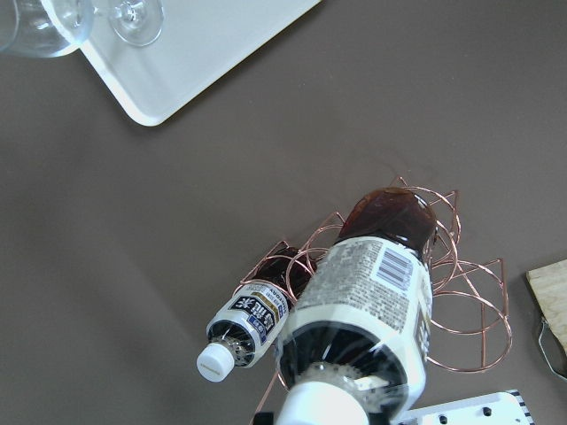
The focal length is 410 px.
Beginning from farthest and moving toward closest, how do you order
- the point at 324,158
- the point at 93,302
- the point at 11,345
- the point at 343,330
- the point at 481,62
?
the point at 11,345
the point at 93,302
the point at 324,158
the point at 481,62
the point at 343,330

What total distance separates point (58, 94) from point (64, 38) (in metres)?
0.231

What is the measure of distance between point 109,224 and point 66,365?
35.2 centimetres

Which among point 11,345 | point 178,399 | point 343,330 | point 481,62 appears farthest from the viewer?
point 11,345

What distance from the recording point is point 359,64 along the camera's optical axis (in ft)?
1.399

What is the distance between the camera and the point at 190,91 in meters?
0.481

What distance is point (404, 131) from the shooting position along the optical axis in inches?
17.40

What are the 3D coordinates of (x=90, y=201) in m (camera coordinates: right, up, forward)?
(-0.280, 0.014, 0.593)

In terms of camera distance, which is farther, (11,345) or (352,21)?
(11,345)

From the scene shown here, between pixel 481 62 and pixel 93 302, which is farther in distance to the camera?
pixel 93 302

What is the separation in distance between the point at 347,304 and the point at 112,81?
1.491 ft

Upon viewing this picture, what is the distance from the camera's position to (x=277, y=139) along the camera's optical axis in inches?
18.99

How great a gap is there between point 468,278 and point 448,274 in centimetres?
2.4

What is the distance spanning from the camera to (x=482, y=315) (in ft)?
1.640

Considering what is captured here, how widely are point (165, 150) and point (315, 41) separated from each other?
0.234 metres

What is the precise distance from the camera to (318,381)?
0.473 ft

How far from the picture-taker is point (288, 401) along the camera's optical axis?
5.54 inches

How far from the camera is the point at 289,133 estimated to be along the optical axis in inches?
18.73

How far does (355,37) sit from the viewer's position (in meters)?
0.417

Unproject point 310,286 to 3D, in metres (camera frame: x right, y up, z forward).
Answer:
(0.013, -0.037, 0.201)

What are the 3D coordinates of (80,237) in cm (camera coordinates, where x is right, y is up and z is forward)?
(-31.3, -4.1, 62.7)

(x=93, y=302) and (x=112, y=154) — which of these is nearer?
(x=112, y=154)

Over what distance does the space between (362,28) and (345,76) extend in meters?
0.049
